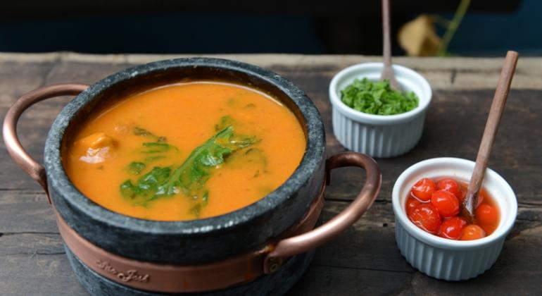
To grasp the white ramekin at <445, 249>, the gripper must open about 8 cm.
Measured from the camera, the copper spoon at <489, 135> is 72 cm away.
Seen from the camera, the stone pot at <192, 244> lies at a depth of 62 cm.
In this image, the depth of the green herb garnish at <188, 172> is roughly 68 cm.
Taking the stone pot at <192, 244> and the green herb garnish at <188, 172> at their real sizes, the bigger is the stone pot.
